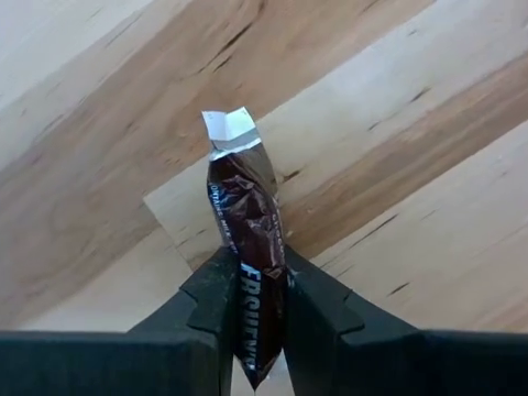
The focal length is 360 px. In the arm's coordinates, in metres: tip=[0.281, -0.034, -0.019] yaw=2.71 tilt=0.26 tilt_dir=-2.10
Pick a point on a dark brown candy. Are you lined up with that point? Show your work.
Dark brown candy: pixel (241, 174)
Where the gripper would land: (260, 263)
Offset right in the picture ~ -0.007 m
Offset up in the picture ~ 0.028 m
Picture right, in the arm's axes = (cos(yaw), sin(yaw)) = (cos(2.71), sin(2.71)) = (-0.908, 0.418)
Picture up, in the arm's axes = (-sin(yaw), cos(yaw)) = (-0.418, -0.908)
Move = offset right * picture right + offset up * picture up = -0.007 * (-0.908, 0.418) + 0.028 * (-0.418, -0.908) = (-0.005, -0.028) m
New position = tip + move = (0.281, -0.034) + (-0.005, -0.028) = (0.276, -0.062) m
Length of the move = sqrt((-0.005)**2 + (-0.028)**2) = 0.028 m
Lined up (within 0.02 m)? 0.028 >= 0.02, so no
